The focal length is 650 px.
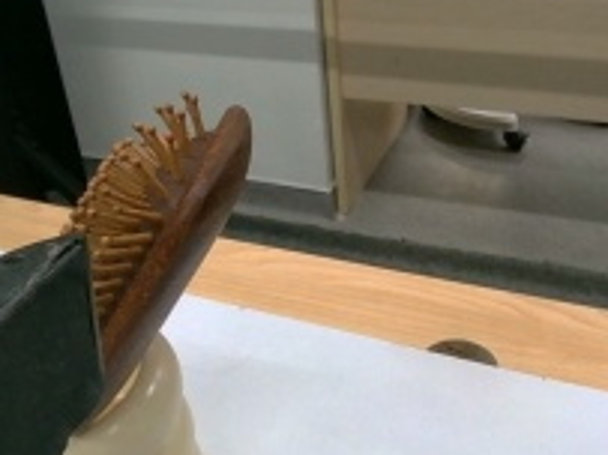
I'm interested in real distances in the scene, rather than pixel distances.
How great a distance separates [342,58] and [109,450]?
130.6 centimetres

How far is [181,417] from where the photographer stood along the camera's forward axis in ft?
0.962

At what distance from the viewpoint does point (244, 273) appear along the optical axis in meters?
0.514

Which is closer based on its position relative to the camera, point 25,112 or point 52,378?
point 52,378

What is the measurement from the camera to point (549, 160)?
72.26 inches

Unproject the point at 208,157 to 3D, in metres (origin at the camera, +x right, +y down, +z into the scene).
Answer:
(-0.028, -0.021, 0.194)

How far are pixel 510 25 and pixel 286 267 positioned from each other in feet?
3.155

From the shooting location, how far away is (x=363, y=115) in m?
1.679

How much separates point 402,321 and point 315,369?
0.088 meters

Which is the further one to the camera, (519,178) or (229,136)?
(519,178)

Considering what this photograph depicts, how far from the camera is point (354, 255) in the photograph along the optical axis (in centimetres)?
155.2

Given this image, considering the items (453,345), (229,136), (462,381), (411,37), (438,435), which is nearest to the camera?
(229,136)

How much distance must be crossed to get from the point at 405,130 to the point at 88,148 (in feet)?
3.158

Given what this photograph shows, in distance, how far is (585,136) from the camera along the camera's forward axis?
6.361 feet

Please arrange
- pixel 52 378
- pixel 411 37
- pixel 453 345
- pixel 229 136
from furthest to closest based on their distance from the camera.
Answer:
pixel 411 37, pixel 453 345, pixel 229 136, pixel 52 378

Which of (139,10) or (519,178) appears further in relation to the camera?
(519,178)

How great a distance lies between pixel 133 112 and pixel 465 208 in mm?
912

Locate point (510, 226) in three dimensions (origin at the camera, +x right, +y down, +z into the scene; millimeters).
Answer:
(513, -4, 1590)

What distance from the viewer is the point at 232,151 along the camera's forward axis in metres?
0.200

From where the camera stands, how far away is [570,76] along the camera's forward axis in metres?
1.275

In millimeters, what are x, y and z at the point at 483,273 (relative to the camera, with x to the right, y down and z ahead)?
(406, 104, 1450)

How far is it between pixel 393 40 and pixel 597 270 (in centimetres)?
67.9

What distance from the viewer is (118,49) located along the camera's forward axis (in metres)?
1.651
